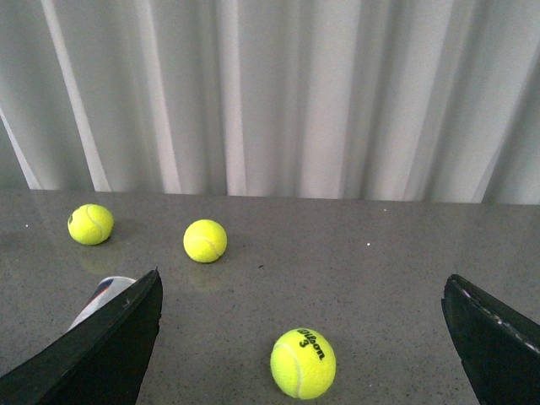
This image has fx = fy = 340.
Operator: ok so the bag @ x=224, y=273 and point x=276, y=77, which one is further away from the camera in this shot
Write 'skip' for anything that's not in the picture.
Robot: skip
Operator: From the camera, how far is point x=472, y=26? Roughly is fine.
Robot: approx. 57 centimetres
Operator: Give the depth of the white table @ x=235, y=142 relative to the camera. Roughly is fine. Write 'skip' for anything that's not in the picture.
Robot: skip
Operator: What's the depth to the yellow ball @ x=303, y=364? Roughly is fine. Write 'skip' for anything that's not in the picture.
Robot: approx. 32 centimetres
